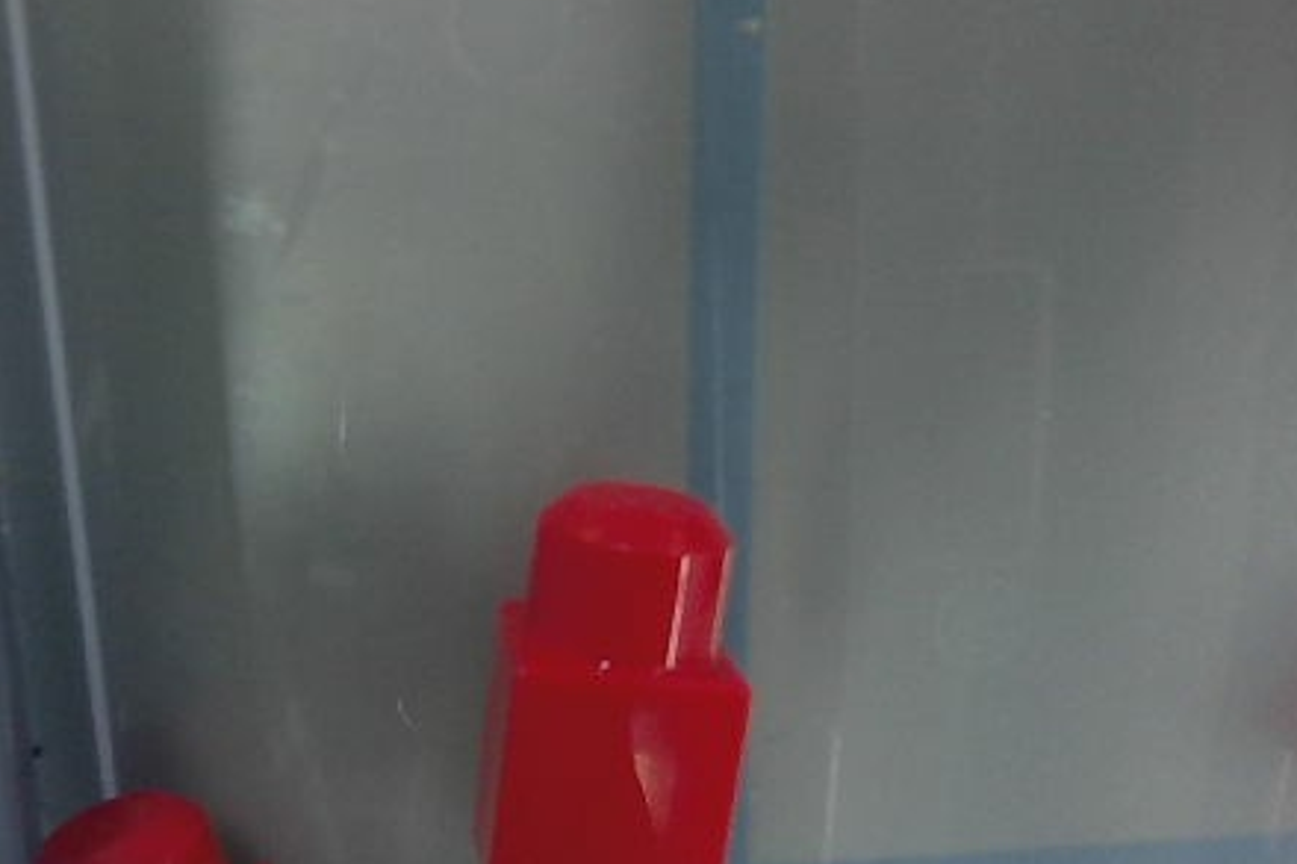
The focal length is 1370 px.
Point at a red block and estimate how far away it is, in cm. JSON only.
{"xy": [623, 703], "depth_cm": 17.0}
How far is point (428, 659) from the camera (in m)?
0.206
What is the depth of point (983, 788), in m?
0.217
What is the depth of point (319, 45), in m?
0.184
